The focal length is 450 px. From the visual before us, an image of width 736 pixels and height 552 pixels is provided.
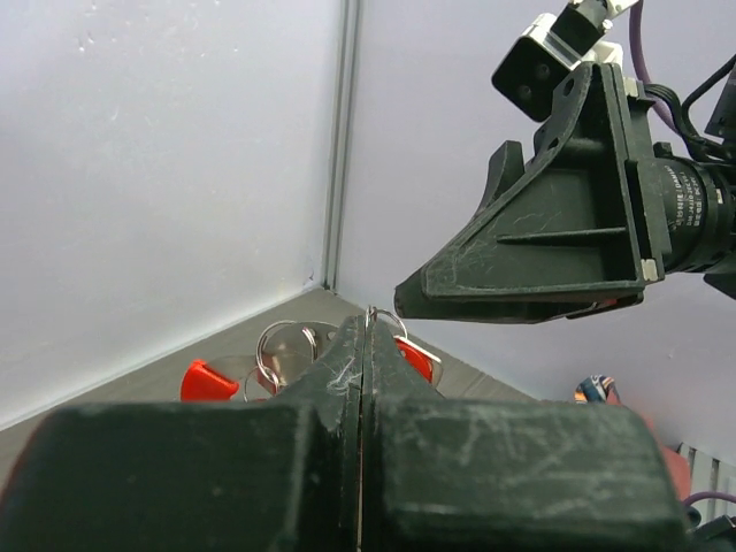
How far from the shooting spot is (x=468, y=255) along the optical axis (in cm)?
17.5

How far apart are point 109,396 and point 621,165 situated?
2.330 feet

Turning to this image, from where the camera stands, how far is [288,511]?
3.2 cm

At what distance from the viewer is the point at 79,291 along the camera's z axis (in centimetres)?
62.0

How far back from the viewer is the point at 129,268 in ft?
2.182

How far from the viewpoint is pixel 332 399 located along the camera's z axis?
82 millimetres

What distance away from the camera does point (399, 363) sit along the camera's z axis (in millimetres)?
103

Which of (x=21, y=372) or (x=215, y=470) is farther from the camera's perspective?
(x=21, y=372)

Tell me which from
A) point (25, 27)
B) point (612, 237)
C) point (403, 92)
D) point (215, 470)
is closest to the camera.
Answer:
point (215, 470)

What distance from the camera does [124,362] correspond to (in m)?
0.705

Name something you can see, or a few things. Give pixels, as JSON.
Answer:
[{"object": "thin wire keyring", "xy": [370, 314]}]

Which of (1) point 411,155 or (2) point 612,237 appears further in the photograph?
(1) point 411,155

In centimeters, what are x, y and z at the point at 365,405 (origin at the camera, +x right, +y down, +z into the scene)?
(-0.1, 2.2, 7.9)

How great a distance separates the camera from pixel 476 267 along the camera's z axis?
0.174 m

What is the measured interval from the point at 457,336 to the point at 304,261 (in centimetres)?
35.8

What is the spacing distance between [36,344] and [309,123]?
56.0 cm

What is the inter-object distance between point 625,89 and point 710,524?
16.46 inches

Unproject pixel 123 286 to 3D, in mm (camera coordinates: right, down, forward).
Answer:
(-365, 13, 667)
